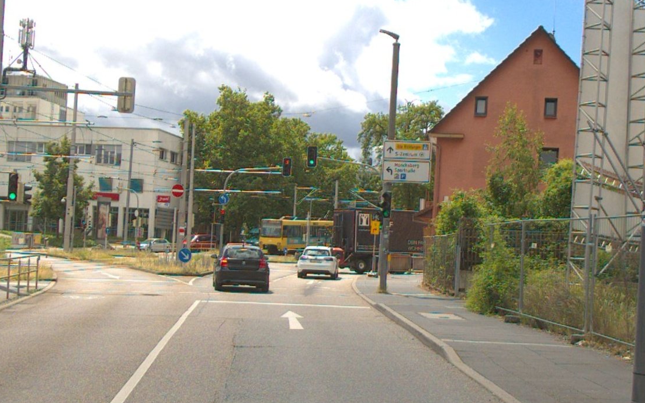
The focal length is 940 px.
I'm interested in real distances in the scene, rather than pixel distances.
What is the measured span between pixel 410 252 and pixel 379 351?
141ft

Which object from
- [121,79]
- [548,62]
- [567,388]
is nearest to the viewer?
[567,388]

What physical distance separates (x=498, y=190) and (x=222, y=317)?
20587 mm

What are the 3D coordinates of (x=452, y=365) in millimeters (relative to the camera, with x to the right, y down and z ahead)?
(1667, 2017, 12116)

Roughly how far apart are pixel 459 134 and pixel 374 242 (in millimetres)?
12950

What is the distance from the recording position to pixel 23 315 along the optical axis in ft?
57.8

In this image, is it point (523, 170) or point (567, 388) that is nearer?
point (567, 388)

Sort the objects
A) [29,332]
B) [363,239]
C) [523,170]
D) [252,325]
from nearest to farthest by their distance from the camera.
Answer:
1. [29,332]
2. [252,325]
3. [523,170]
4. [363,239]

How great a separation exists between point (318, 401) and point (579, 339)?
734 centimetres

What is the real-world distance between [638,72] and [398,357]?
12.7 meters

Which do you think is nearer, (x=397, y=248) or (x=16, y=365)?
(x=16, y=365)

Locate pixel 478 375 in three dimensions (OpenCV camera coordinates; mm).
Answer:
(1848, 1963, 11163)

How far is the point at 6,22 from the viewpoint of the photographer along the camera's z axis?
94.6ft

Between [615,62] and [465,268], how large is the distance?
10.3 meters

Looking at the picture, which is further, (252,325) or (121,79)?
(121,79)

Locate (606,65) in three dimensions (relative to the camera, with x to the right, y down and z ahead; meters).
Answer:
(6.17, -2.82, 20.86)

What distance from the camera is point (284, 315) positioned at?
20080mm

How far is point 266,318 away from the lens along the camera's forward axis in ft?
62.5

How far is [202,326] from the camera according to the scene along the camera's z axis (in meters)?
16.6

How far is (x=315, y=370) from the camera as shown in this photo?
11089 mm

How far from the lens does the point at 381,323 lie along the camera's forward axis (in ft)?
61.2

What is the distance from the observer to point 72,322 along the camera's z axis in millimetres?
16435

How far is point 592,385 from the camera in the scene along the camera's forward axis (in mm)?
10578
